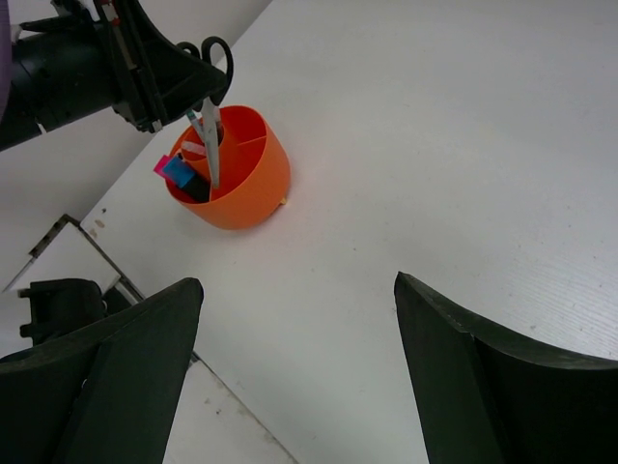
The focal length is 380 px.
How far is the point at (118, 321) from the orange cup at (246, 188)? -> ~35.0 centimeters
The point at (210, 429) is how far from the point at (277, 369)? -> ~9.8 centimeters
I wonder if the point at (277, 369) is further away from the camera than the point at (137, 383). -> yes
Tell me the distance from the camera to the orange cup at (246, 188). -> ~43.8 centimeters
Give the depth of the point at (460, 230) relative to the camera. -> ~41.5 centimeters
how far is the point at (460, 230) from the point at (449, 327) in real life -> ~35.0 centimeters
